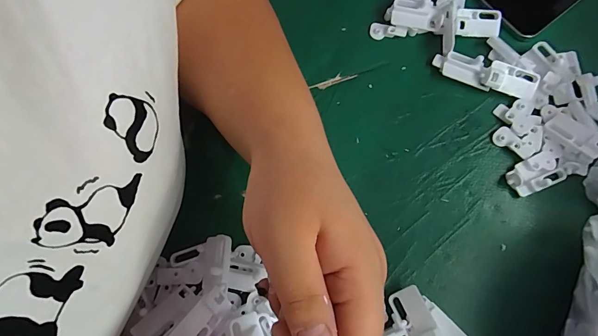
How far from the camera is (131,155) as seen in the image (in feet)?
0.61

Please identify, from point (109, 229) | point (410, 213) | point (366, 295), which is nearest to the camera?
point (366, 295)

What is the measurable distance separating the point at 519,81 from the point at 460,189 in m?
0.12

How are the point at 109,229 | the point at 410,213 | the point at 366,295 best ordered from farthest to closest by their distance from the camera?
the point at 410,213 → the point at 109,229 → the point at 366,295

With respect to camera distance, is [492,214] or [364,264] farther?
[492,214]

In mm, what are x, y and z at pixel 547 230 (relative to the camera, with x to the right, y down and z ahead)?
(215, 54, 309)

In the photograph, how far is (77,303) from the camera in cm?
18.5

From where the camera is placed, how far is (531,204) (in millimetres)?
308

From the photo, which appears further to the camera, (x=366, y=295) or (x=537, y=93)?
(x=537, y=93)

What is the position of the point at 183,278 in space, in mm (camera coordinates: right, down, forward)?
(-91, 87, 282)

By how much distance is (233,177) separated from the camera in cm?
31.2

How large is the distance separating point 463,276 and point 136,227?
0.820ft

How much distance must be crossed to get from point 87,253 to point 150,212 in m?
0.04

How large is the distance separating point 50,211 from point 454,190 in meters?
0.29

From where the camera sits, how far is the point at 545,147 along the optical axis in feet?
1.04

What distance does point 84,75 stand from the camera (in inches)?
6.33

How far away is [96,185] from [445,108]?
0.945ft

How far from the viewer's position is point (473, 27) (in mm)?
344

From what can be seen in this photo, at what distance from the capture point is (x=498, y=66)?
0.33m

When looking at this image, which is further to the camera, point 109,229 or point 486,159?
point 486,159

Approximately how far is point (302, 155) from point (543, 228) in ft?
0.82

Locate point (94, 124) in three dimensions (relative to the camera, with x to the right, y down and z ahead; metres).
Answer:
(-0.096, -0.020, 0.168)

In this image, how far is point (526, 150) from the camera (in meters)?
0.31
